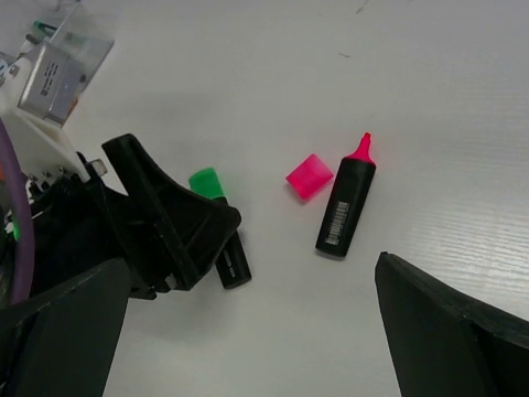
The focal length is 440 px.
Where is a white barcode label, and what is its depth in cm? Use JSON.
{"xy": [342, 210], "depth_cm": 31.9}
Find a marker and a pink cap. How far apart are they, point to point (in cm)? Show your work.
Marker: at (356, 171), depth ≈ 32.4 cm
Pink cap: at (312, 174), depth ≈ 34.0 cm
Gap in the image plane ≈ 3.1 cm
Depth gap = 34.0 − 32.4 = 1.6 cm
Straight-line distance = √(gap in the image plane² + depth gap²) = √(3.1² + 1.6²) = 3.5 cm
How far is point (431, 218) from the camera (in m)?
0.308
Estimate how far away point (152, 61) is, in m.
0.470
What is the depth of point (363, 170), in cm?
32.3
